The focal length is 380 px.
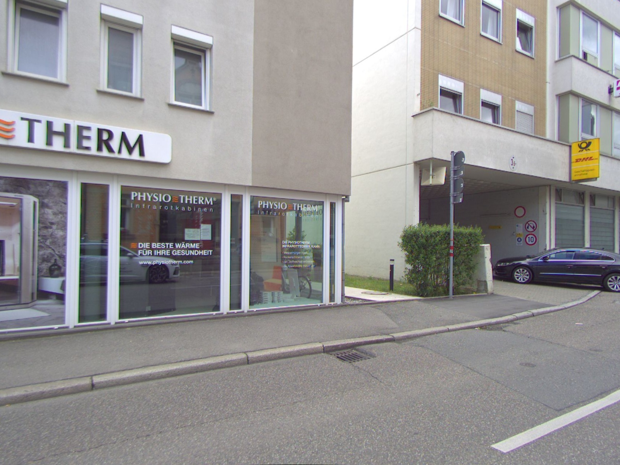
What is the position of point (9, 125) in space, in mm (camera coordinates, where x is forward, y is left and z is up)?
(5605, 4524, 1544)

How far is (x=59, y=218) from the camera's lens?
6178mm

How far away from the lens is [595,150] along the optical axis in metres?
18.9

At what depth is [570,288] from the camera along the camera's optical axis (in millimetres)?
12661

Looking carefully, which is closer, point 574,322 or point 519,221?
point 574,322

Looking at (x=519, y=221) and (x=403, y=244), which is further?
(x=519, y=221)

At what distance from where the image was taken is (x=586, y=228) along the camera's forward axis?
2046cm

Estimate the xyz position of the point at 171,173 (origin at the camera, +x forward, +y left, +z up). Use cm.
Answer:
(696, 255, 104)

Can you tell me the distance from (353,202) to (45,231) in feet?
39.2

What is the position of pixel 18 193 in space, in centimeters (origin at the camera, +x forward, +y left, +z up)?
(590, 462, 58)

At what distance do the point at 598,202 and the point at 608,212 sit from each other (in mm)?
1273

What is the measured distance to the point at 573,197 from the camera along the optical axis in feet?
65.1

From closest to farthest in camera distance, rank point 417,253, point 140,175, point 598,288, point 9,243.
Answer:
point 9,243
point 140,175
point 417,253
point 598,288

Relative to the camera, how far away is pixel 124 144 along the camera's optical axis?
21.5 feet

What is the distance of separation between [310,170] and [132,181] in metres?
3.71

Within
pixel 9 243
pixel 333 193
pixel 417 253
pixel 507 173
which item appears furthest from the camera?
pixel 507 173

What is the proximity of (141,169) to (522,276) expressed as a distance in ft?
44.7

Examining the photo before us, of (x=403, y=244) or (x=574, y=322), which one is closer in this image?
(x=574, y=322)

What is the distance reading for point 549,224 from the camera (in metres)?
18.5

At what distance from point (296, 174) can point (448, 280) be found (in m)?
6.51

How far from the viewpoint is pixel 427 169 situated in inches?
518

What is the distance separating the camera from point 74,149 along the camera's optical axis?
239 inches

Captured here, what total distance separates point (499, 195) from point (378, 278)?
10.1 m
